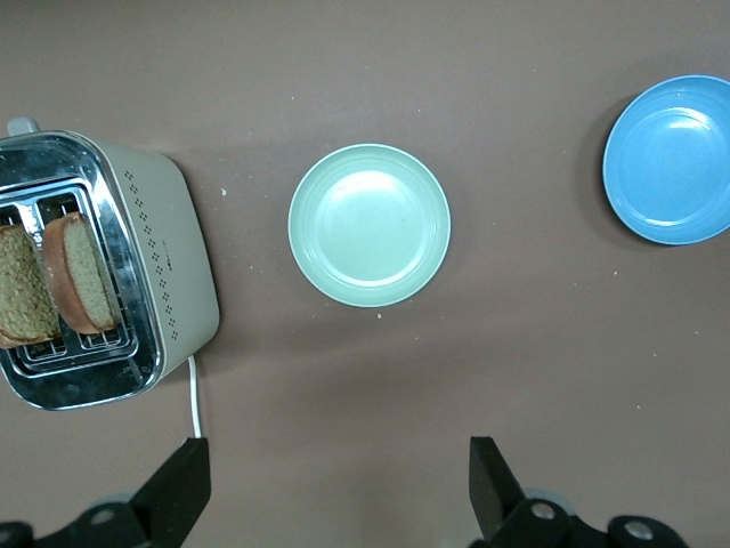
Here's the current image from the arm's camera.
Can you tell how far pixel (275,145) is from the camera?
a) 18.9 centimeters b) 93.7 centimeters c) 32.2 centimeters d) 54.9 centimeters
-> d)
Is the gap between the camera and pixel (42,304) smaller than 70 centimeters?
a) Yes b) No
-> a)
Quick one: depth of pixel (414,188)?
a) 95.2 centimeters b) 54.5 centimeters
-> b)
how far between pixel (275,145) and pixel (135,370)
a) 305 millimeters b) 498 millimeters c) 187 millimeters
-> a)
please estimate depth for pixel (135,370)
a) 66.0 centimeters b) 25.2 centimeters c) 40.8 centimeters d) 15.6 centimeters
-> c)
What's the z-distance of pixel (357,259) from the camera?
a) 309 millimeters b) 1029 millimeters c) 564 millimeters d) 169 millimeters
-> c)
